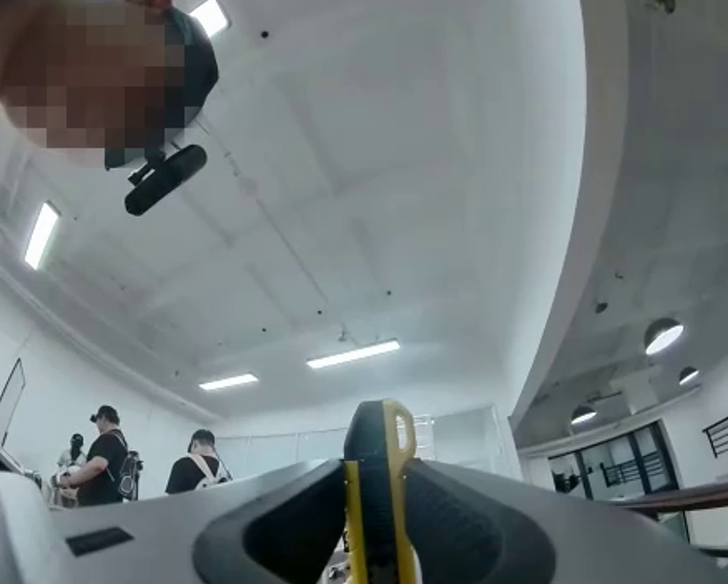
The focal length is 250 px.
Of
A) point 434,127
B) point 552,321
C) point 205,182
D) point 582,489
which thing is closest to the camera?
point 552,321

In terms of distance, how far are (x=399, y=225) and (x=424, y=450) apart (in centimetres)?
307.1

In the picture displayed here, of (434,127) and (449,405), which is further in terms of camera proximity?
(449,405)

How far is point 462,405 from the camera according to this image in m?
3.346

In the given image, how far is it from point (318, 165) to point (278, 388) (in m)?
4.199

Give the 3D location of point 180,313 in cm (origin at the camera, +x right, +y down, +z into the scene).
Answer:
(-323.5, 27.3, 389.6)

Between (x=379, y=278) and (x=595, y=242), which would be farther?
(x=379, y=278)

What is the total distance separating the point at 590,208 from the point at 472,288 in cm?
270.2

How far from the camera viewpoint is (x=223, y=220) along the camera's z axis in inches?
114.28

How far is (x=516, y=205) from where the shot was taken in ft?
5.603

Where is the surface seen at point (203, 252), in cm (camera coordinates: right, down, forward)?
(-217.5, -60.4, 316.4)

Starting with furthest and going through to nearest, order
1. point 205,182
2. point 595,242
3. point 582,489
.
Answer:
point 582,489
point 205,182
point 595,242

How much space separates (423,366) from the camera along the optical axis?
4.056 metres

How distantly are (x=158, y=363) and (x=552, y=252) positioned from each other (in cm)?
638.3

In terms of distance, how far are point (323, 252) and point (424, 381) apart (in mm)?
2565

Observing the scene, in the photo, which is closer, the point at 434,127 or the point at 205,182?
the point at 434,127

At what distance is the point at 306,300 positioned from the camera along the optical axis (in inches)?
148.28

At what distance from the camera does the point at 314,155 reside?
8.166ft

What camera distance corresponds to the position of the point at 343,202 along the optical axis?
2819mm

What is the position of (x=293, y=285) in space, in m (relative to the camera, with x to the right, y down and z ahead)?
(-1.014, -0.110, 3.584)

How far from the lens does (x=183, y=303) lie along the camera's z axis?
3.749m

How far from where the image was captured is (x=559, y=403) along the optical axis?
4697 millimetres

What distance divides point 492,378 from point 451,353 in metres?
0.814
